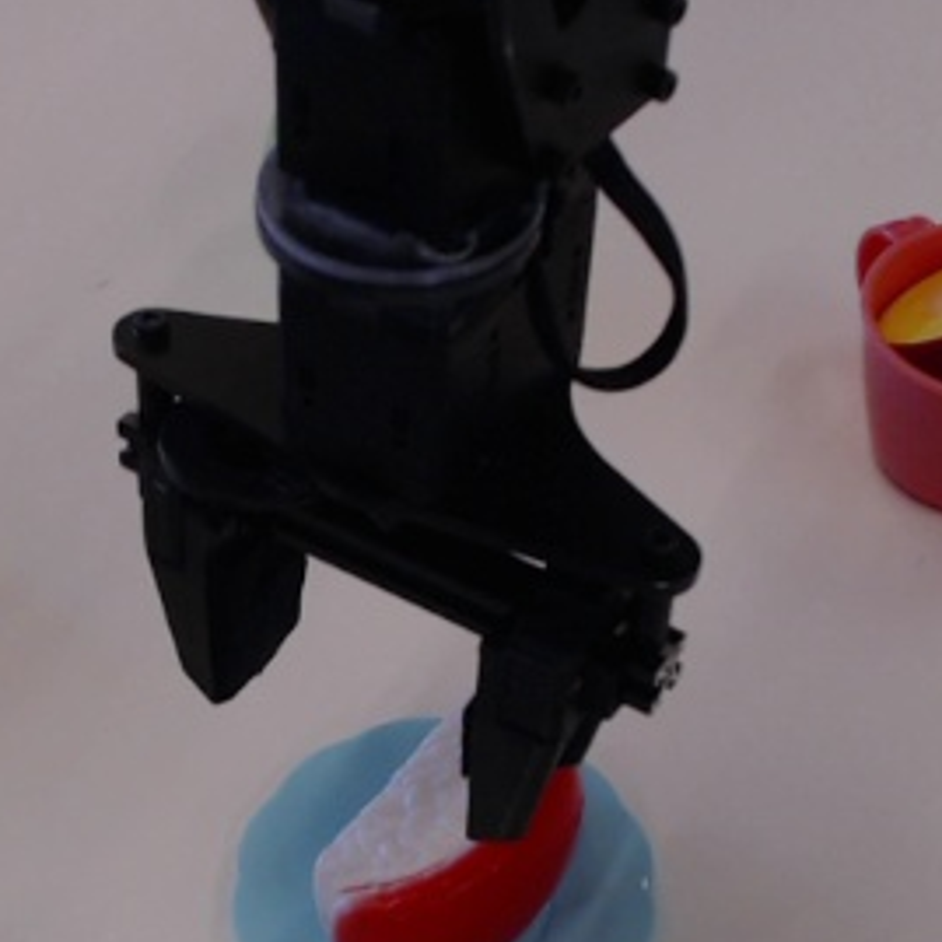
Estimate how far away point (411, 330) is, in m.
0.29
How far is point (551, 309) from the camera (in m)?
0.32
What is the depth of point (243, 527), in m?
0.35
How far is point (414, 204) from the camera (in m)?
0.28
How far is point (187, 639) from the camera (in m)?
0.36
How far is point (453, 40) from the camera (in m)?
0.26
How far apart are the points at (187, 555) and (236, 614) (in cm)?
2.0
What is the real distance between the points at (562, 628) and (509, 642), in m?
0.008
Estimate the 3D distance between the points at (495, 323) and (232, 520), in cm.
6.3
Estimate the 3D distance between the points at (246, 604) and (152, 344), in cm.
5.1
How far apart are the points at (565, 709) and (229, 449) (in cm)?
7.2
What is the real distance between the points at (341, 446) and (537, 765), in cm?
5.8
